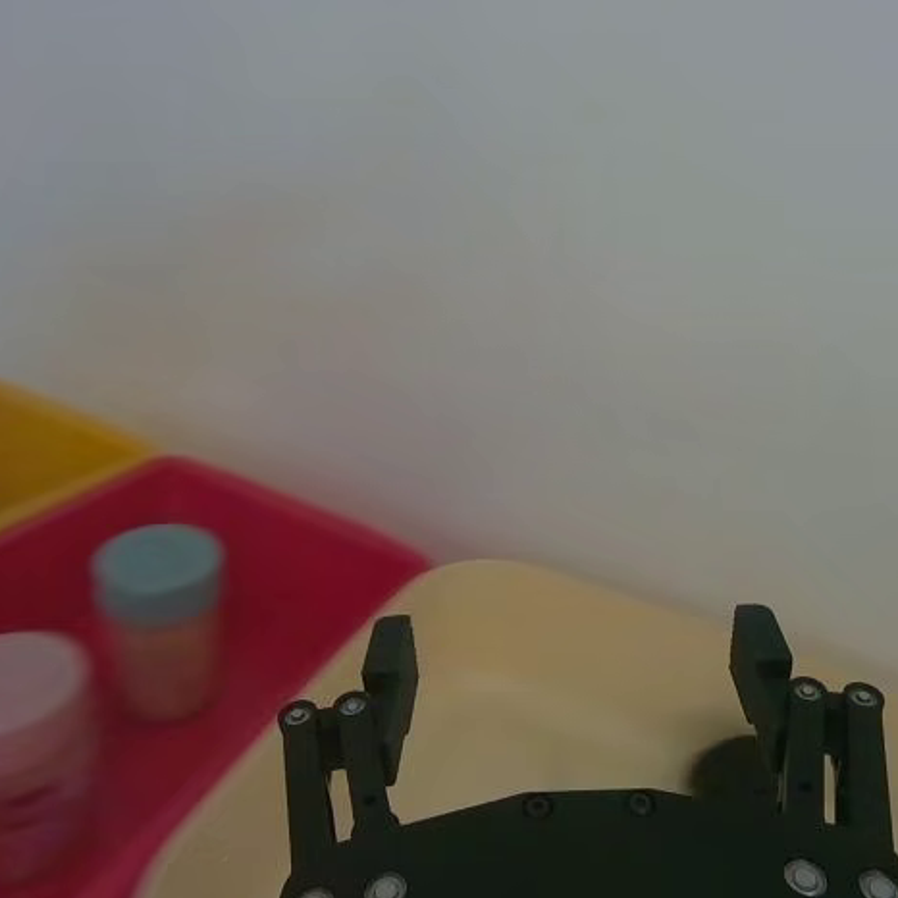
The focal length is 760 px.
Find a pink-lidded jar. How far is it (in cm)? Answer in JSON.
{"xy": [8, 723], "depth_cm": 24.7}
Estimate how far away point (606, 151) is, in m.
0.339
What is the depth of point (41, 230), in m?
0.483
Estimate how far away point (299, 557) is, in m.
0.408
